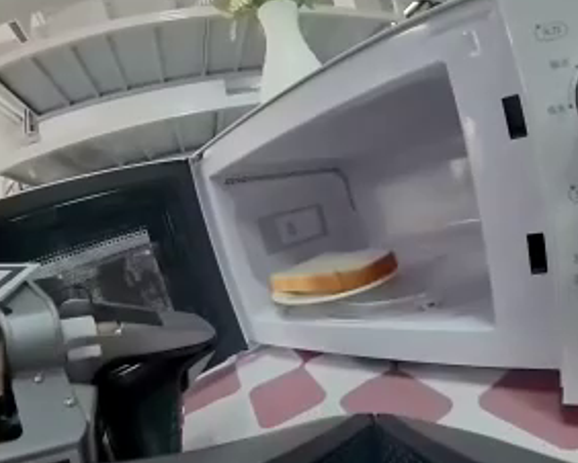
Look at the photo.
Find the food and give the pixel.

column 331, row 273

